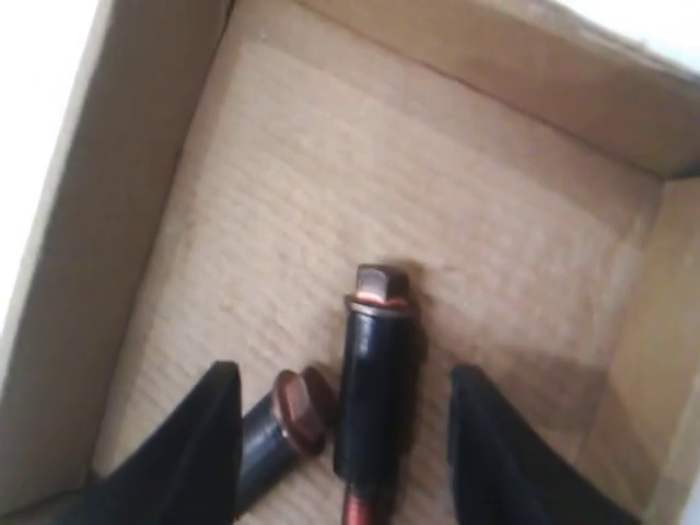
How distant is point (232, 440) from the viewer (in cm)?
11.1

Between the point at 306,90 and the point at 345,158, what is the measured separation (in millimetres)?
24

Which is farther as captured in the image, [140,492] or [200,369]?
[200,369]

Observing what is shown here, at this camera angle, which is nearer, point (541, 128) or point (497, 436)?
point (497, 436)

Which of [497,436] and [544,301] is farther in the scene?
[544,301]

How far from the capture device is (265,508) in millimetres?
176

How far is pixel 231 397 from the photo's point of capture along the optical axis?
0.108 meters

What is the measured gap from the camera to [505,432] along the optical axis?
0.314 ft

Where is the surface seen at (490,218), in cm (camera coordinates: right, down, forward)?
(3.8, -0.6, 15.3)

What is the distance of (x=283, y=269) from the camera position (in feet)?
0.566

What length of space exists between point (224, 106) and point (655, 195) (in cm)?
12.8

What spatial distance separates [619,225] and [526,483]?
0.083 metres

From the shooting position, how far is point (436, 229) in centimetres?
15.7

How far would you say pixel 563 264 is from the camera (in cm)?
14.7

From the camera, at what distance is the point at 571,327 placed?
0.147 m

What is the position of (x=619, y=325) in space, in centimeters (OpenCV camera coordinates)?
(6.9, 2.2, 14.4)

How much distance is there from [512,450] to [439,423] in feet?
0.224

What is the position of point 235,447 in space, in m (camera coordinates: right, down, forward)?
(-0.025, 0.043, 0.115)

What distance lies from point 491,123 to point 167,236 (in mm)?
111

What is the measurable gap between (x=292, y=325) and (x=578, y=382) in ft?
0.273

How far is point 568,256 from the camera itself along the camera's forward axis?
14.7 cm
